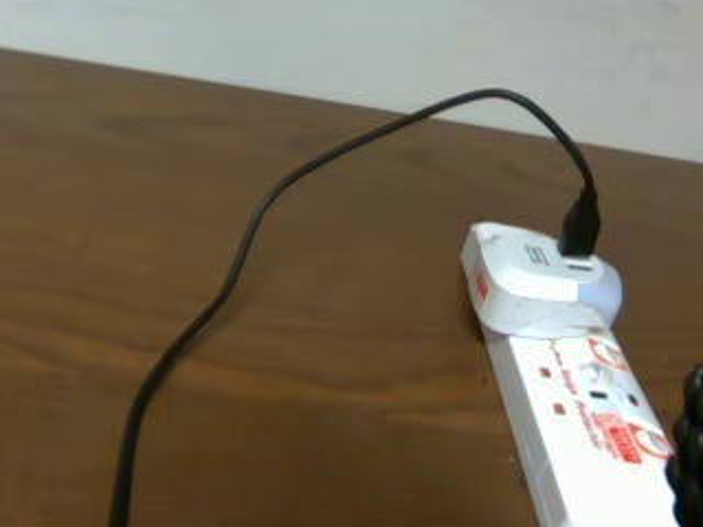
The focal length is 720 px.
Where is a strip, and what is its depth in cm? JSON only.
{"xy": [594, 435], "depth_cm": 29.4}
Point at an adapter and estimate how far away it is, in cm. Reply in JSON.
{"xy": [537, 275], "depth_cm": 34.1}
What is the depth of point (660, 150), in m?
0.641
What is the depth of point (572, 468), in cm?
28.0
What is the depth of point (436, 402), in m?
0.332
